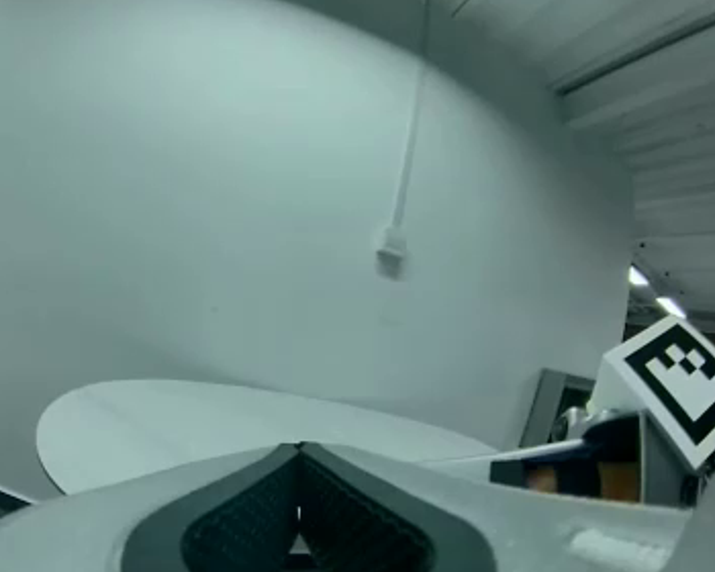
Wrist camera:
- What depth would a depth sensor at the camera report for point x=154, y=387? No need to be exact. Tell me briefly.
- Point x=154, y=387 has a depth from the camera of 0.68 meters.
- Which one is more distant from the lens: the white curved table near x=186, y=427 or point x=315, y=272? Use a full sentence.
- Checking the white curved table near x=186, y=427 against point x=315, y=272, the farther from the camera turns out to be point x=315, y=272.
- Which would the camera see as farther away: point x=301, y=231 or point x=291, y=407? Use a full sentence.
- Checking point x=301, y=231 against point x=291, y=407, the farther from the camera turns out to be point x=301, y=231.
